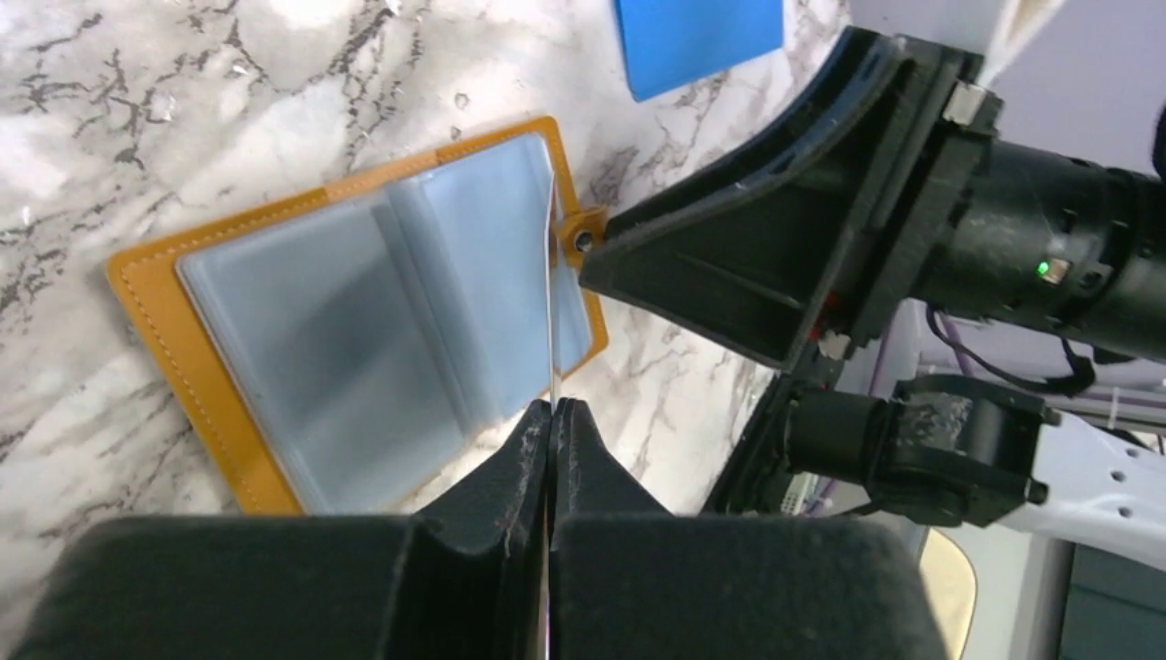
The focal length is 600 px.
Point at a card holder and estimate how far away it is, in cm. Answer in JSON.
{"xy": [337, 316], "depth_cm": 17.6}
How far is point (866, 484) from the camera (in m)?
0.373
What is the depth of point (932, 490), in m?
0.336
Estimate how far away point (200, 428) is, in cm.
15.5
